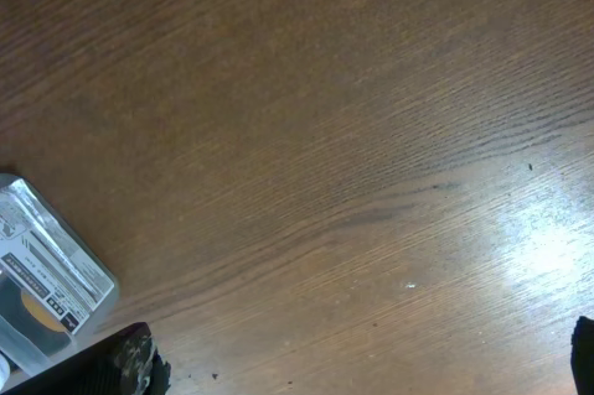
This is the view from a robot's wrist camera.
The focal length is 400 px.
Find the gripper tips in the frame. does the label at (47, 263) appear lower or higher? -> higher
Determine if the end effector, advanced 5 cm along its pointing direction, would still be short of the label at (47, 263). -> yes
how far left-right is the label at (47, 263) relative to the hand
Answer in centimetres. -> left 18.1
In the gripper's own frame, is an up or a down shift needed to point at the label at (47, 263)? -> down
